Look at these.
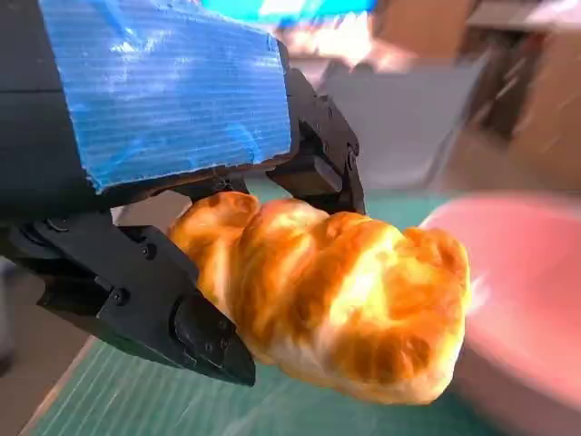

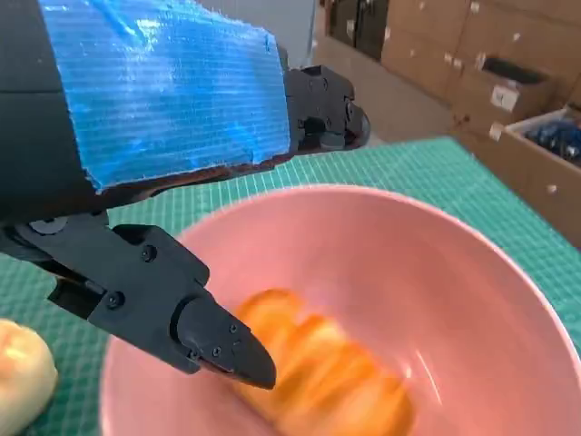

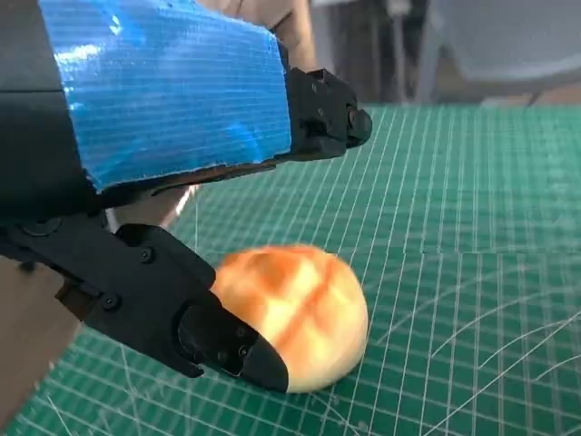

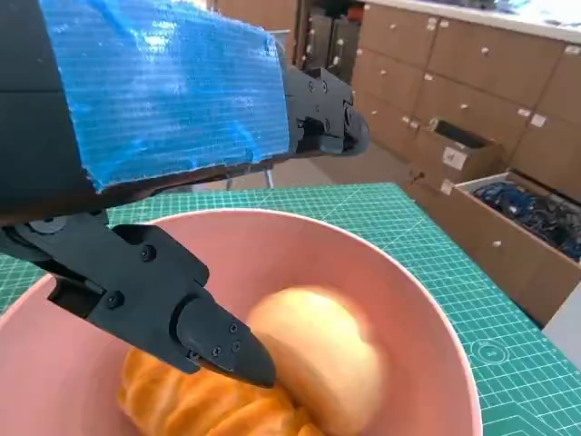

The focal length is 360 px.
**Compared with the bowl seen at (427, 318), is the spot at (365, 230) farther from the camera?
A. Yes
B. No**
A

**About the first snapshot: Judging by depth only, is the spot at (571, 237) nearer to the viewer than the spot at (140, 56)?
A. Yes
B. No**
B

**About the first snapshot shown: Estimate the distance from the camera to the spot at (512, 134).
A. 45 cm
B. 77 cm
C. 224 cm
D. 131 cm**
C

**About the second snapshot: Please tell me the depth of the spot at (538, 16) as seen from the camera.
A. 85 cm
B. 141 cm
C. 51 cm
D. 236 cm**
B

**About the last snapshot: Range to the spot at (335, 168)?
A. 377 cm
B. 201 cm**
B

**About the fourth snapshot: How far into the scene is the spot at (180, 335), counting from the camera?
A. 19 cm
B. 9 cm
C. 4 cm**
B

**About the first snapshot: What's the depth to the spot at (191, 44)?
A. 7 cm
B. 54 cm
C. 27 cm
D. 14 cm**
A

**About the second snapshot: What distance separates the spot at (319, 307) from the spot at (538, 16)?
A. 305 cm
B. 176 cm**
B

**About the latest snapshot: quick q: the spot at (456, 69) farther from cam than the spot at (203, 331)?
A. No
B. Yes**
B

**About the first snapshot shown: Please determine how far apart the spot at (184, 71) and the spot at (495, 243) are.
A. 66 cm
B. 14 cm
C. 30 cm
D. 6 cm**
C

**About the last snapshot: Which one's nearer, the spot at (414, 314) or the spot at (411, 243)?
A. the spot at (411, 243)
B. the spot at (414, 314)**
B

